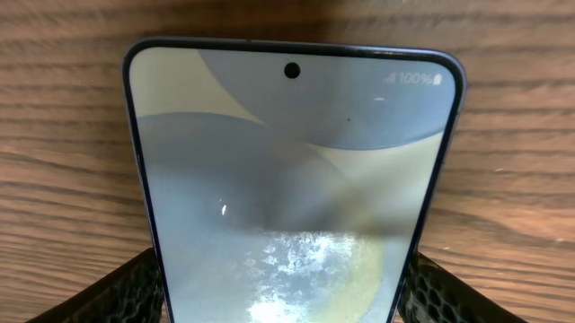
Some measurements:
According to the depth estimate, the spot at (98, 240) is 11cm from the camera.
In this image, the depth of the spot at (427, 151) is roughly 7cm.
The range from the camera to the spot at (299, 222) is 8cm.
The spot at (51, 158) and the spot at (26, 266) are 6cm apart.
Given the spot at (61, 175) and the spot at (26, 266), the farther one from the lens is the spot at (26, 266).
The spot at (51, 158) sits 9cm from the camera.
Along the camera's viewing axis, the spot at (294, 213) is 8cm out.
